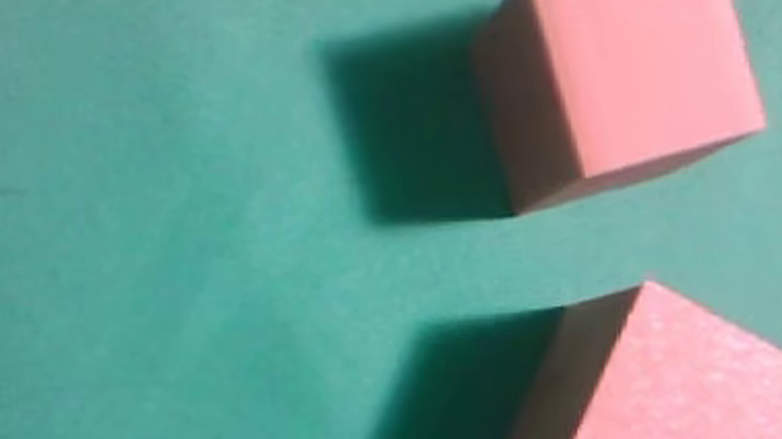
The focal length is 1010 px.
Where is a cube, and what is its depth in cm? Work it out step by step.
Location: (613, 69)
Edge pixels: (486, 103), (742, 32)
Apparent span = sqrt((742 - 486)^2 + (103 - 32)^2) = 266 px
Actual span ≈ 4.0 cm
Distance = focal length * actual span / apparent span = 1010 * 4.0 / 266 = 15.2 cm
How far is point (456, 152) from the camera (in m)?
0.171
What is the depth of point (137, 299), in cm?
16.2
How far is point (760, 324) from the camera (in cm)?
18.0
